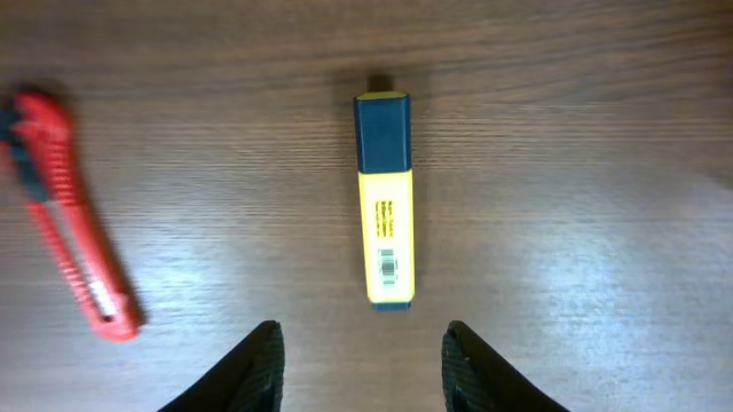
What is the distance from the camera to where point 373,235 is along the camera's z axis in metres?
0.180

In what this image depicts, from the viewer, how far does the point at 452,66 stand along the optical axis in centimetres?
16.4

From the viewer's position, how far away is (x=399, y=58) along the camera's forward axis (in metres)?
0.163

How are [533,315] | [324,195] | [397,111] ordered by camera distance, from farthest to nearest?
[533,315] → [324,195] → [397,111]

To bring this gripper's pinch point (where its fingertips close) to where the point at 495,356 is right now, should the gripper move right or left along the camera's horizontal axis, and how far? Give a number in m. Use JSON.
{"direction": "right", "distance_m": 0.026}

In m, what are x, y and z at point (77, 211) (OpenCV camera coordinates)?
(-0.153, 0.002, 0.194)

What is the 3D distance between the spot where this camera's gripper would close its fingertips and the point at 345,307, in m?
0.130

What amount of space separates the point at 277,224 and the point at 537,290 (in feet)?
0.495

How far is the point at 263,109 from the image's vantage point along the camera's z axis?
175mm

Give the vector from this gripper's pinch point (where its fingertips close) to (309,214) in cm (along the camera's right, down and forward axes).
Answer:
(-3.0, -3.0, 10.2)

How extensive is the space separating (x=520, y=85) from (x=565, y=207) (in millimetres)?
68

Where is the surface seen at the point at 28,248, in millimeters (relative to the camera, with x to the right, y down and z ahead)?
(-197, 24, 213)

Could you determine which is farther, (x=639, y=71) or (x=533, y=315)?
(x=533, y=315)

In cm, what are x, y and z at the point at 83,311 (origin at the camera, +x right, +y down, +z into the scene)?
(-17.9, 6.6, 23.2)

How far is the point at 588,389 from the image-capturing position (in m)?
0.245

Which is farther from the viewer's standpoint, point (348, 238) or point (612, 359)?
point (612, 359)

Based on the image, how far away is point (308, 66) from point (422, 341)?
6.75 inches

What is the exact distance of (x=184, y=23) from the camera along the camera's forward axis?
160 millimetres

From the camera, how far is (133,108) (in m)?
0.176

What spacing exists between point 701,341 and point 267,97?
11.29 inches

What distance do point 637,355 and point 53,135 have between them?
1.138ft

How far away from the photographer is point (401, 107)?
0.155 m

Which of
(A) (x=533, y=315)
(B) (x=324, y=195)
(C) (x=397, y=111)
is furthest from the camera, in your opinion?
(A) (x=533, y=315)

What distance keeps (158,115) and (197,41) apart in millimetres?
41

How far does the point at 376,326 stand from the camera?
228 millimetres

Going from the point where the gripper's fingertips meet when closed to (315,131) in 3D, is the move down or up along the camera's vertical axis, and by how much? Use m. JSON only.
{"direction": "up", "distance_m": 0.070}
